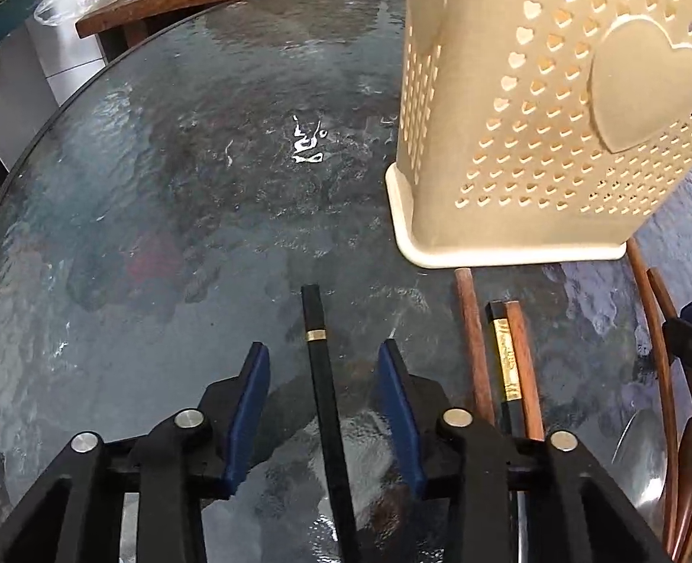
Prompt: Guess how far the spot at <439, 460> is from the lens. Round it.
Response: 0.07 metres

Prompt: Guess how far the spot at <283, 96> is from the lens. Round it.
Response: 0.22 metres

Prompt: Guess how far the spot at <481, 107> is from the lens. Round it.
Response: 0.09 metres

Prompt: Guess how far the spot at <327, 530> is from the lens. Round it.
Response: 0.10 metres

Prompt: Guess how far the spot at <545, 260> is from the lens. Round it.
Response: 0.16 metres

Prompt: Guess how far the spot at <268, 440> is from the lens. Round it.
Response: 0.12 metres

